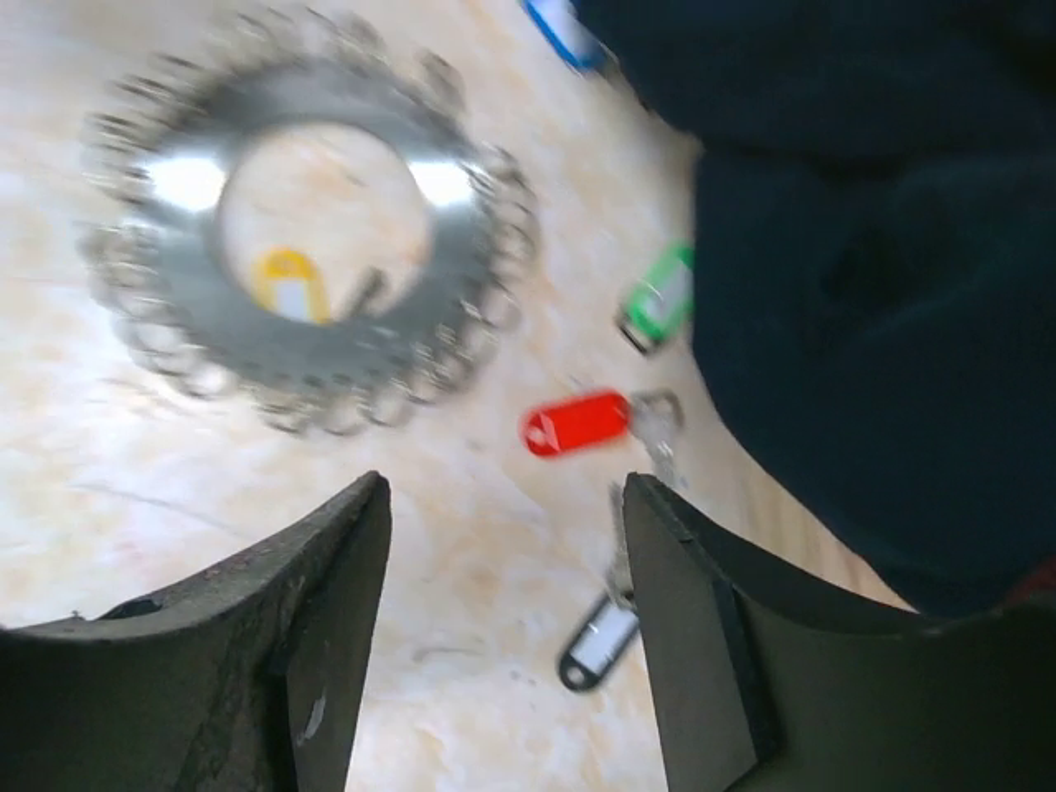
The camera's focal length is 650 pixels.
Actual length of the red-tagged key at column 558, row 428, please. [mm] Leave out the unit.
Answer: 48
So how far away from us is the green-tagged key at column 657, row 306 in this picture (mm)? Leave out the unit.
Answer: 286
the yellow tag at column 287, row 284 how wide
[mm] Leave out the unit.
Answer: 27
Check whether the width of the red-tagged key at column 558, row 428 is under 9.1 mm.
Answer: No.
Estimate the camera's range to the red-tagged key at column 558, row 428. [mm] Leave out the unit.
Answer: 274
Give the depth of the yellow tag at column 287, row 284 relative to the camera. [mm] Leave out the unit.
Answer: 257
